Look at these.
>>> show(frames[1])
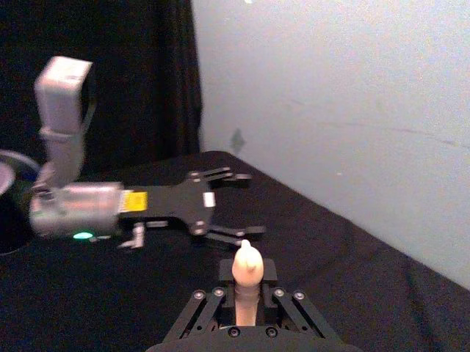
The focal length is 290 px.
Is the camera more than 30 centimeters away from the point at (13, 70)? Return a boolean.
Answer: true
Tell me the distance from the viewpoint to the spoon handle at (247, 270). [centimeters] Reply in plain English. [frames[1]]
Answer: The camera is 13.7 centimeters from the spoon handle at (247, 270).
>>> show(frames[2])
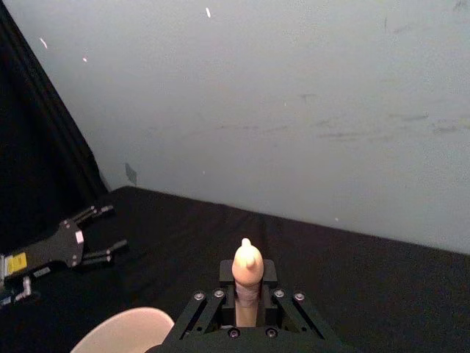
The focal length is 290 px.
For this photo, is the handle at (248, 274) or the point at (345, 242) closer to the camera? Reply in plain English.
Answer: Closer: the handle at (248, 274)
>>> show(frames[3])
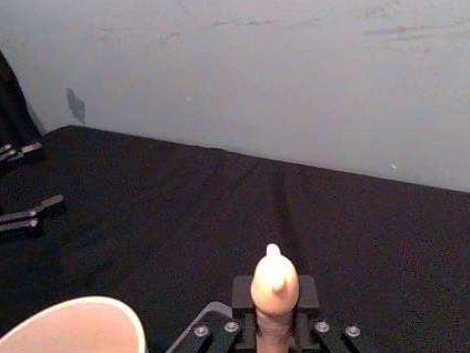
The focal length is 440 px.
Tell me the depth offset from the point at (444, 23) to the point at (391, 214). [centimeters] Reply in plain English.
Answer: Roughly 7.3 centimeters.
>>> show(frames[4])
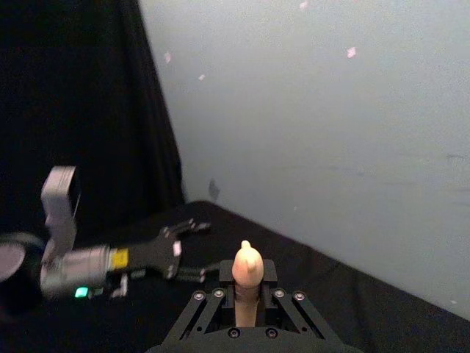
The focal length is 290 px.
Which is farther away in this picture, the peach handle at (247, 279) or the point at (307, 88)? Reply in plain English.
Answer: The point at (307, 88) is the farther one.
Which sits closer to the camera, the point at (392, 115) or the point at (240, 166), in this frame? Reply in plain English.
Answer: The point at (392, 115) is closer to the camera.
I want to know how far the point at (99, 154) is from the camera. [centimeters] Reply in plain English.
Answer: Depth: 89.3 centimeters.
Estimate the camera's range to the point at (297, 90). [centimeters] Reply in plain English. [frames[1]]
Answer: Close to 54.4 centimeters.
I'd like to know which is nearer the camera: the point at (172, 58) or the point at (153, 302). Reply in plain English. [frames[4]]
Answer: Should be the point at (153, 302).
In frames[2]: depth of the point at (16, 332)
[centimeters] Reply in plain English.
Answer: Maybe 45.1 centimeters.
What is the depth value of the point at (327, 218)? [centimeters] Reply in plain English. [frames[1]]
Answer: It's roughly 51.0 centimeters from the lens.
